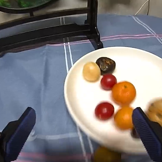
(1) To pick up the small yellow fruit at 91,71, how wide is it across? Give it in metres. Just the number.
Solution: 0.036
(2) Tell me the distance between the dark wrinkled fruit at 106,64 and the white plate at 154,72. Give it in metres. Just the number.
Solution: 0.122
